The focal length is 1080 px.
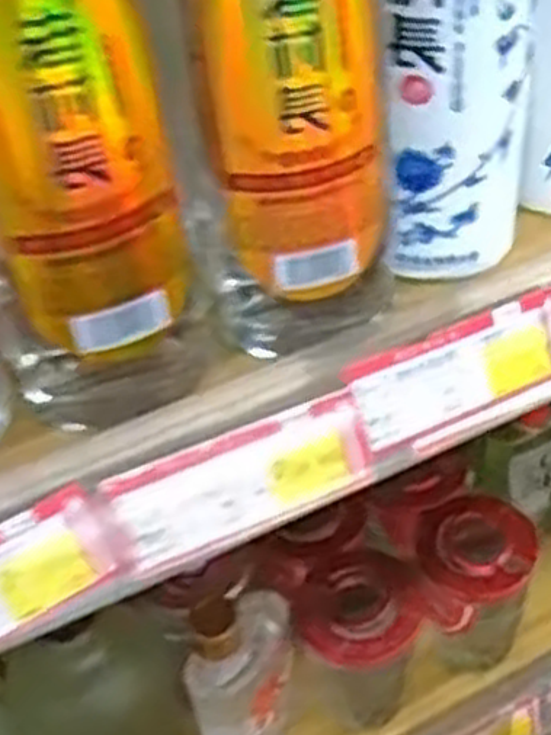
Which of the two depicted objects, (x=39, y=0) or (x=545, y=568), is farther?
(x=545, y=568)

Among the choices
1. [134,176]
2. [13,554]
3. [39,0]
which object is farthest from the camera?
[13,554]

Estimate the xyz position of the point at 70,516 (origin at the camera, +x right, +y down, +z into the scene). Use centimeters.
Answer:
(-6.9, 5.0, 37.8)

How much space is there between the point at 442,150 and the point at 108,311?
0.452ft

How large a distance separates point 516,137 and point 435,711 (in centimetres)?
36.2

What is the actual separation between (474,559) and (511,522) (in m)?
0.041

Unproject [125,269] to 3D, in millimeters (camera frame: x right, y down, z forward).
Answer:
(-49, -33, 360)

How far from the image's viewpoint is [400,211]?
16.45 inches

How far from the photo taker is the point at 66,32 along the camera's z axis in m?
0.294

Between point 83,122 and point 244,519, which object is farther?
point 244,519

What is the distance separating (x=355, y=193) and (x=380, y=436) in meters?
0.094

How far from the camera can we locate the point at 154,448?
0.397 meters

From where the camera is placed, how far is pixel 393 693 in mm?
630

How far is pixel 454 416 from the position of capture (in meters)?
0.422

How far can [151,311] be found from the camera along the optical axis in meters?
0.368

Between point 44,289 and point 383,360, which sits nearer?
point 44,289

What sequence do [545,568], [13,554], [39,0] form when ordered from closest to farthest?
[39,0] < [13,554] < [545,568]

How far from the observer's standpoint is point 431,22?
0.360 meters

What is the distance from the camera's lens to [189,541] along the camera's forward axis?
39.4cm

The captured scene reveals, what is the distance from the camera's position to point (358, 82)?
1.133ft

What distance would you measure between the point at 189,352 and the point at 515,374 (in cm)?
12.9

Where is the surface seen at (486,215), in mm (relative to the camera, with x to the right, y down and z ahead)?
(85, -61, 427)

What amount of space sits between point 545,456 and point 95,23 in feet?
1.409
